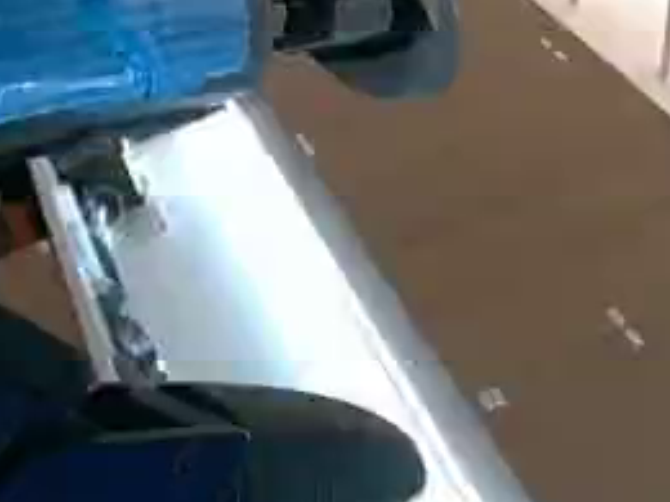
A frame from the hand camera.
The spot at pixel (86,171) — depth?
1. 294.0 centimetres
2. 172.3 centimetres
1. 294.0 centimetres
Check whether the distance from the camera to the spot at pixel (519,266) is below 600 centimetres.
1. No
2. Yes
2. Yes
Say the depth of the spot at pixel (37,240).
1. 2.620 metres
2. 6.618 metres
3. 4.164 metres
1. 2.620 metres
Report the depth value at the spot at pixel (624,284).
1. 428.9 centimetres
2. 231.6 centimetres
2. 231.6 centimetres
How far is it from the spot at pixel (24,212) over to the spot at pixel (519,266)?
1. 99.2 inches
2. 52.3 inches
2. 52.3 inches
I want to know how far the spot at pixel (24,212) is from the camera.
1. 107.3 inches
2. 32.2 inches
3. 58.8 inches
1. 107.3 inches
